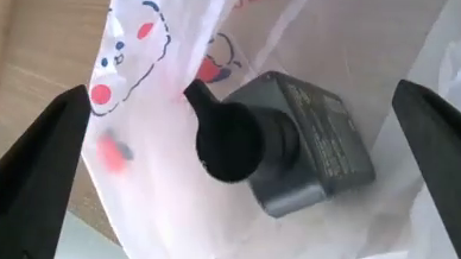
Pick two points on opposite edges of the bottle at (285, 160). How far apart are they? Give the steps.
Real size ≈ 6.1 cm
Edges: (254, 80), (303, 206)
Size in the image = √((303 - 254)² + (206 - 80)²) = 135 px
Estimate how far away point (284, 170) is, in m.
0.165
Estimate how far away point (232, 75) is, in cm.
29.6
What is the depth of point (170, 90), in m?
0.242
